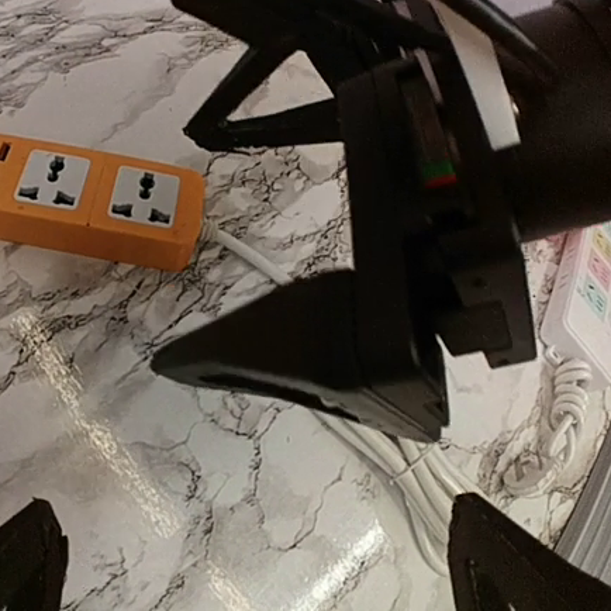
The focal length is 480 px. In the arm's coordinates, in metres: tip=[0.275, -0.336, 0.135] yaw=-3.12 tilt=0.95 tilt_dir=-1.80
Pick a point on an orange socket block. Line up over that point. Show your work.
Orange socket block: at (42, 194)
Where the gripper would land: (169, 518)
Error right in the image ~ -0.077 m
Error up in the image ~ 0.147 m
Image right, in the arm's axes = (cos(yaw), sin(yaw)) = (cos(-3.12), sin(-3.12)) = (-1.000, -0.022)
Image up, in the arm's axes = (-sin(yaw), cos(yaw)) = (0.022, -1.000)
Move = error right * image right + error up * image up = -0.077 * (-1.000, -0.022) + 0.147 * (0.022, -1.000) = (0.080, -0.145) m
Goal = tip + move = (0.275, -0.336) + (0.080, -0.145) = (0.355, -0.481) m
Distance to move = sqrt(0.080**2 + (-0.145)**2) = 0.166 m
Lined up before the move (within 0.02 m)? 0.166 >= 0.02, so no
